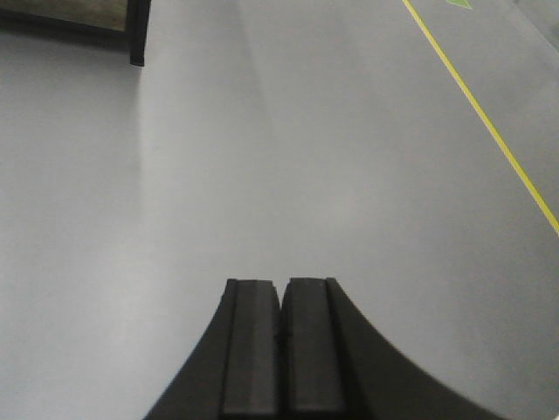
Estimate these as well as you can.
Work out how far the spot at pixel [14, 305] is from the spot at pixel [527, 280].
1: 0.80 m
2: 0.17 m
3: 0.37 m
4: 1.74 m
4
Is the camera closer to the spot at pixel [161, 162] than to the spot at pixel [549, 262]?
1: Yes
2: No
1
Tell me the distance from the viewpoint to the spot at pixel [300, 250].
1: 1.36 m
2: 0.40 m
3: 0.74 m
1
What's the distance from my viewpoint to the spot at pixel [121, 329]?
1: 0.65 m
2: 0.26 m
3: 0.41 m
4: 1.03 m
4
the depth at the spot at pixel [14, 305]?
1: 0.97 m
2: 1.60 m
1
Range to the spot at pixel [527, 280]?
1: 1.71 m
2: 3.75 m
1
